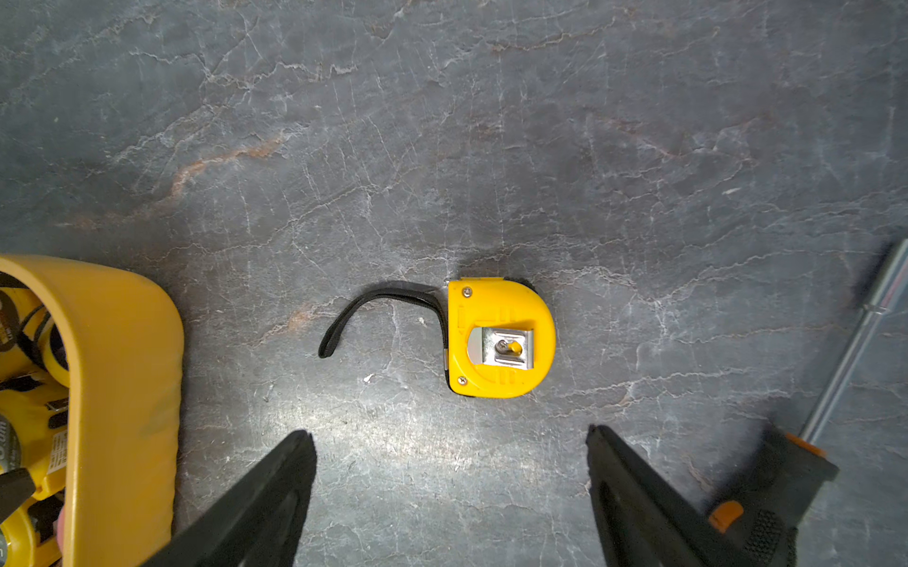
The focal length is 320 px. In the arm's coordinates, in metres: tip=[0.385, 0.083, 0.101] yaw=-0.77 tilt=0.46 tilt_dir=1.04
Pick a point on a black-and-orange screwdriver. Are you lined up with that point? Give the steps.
Black-and-orange screwdriver: pixel (786, 472)
Where the gripper would land: (465, 379)
Error right in the image ≈ 0.154 m
Error up in the image ≈ -0.037 m
Image right, in the arm's axes = (cos(yaw), sin(yaw)) = (cos(-0.77), sin(-0.77)) = (0.718, -0.696)
Image up, in the arm's axes = (-sin(yaw), cos(yaw)) = (0.696, 0.718)
Move = error right × image right + error up × image up = 0.154 × (0.718, -0.696) + (-0.037) × (0.696, 0.718) = (0.085, -0.134) m
Target = tip + move = (0.385, 0.083) + (0.085, -0.134) = (0.470, -0.051) m
Distance to move = √(0.085² + (-0.134)²) = 0.159 m
Lined up (within 0.02 m)? 0.159 ≥ 0.02, so no
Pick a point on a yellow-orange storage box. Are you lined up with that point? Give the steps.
Yellow-orange storage box: pixel (123, 368)
Where the gripper would land: (465, 379)
Error right in the image ≈ -0.176 m
Error up in the image ≈ 0.005 m
Image right, in the arm's axes = (cos(yaw), sin(yaw)) = (cos(-0.77), sin(-0.77)) = (0.718, -0.696)
Image up, in the arm's axes = (-sin(yaw), cos(yaw)) = (0.696, 0.718)
Move = error right × image right + error up × image up = -0.176 × (0.718, -0.696) + 0.005 × (0.696, 0.718) = (-0.123, 0.126) m
Target = tip + move = (0.385, 0.083) + (-0.123, 0.126) = (0.262, 0.209) m
Distance to move = √((-0.123)² + 0.126²) = 0.176 m
Lined up (within 0.02 m)? 0.176 ≥ 0.02, so no
